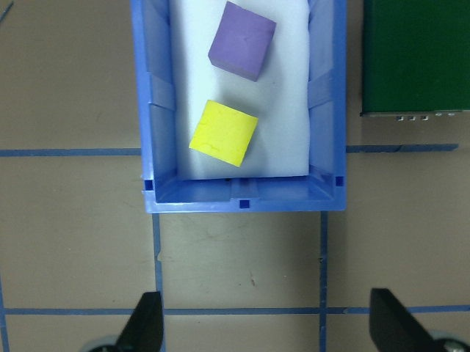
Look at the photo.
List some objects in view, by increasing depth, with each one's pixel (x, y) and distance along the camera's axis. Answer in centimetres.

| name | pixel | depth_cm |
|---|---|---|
| purple cube | [242, 39] | 35.8 |
| blue plastic bin | [324, 188] | 36.7 |
| yellow cube | [223, 133] | 37.2 |
| green box | [416, 53] | 37.7 |
| white foam sheet | [279, 147] | 43.3 |

